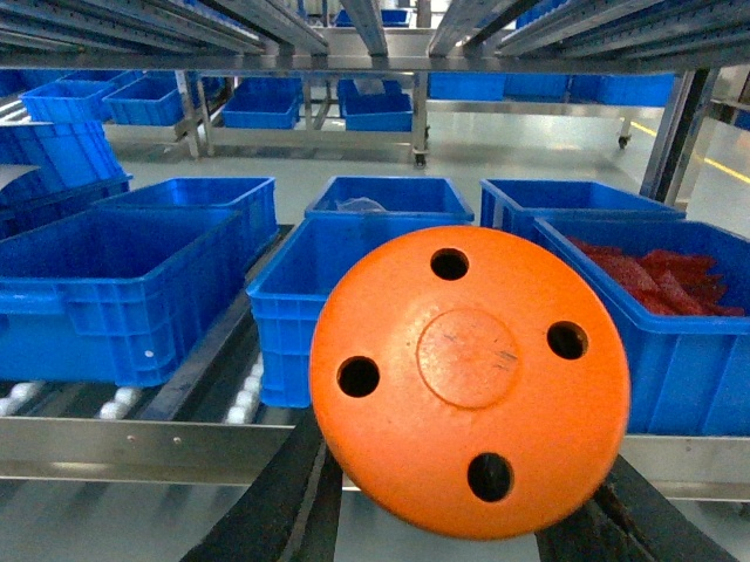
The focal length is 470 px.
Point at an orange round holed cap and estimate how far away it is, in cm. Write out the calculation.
Location: (469, 379)
Opposite edges: (311, 382), (627, 382)
Span in pixels = 627 - 311 = 316 px
Real span ≈ 4.5 cm
Depth = focal length · real span / span in pixels = 470 · 4.5 / 316 = 6.7 cm
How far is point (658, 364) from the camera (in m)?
0.541
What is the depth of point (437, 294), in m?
0.068
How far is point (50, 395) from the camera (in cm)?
66.8
